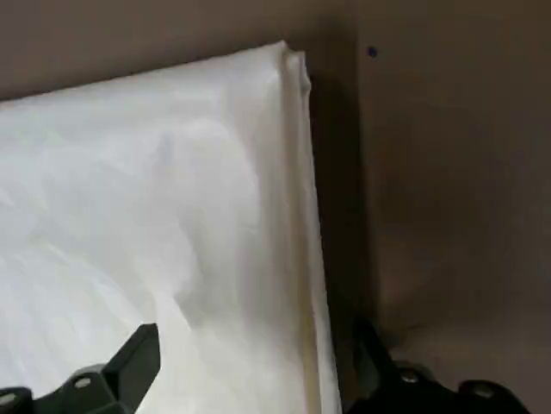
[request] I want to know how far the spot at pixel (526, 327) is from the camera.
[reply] Approximately 4.9 inches.
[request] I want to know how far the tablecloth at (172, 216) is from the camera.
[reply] Approximately 5.5 inches.
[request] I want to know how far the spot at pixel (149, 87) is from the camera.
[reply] Approximately 4.6 inches.
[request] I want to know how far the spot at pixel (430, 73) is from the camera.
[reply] Approximately 4.0 inches.
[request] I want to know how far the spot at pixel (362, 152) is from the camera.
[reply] Approximately 4.6 inches.
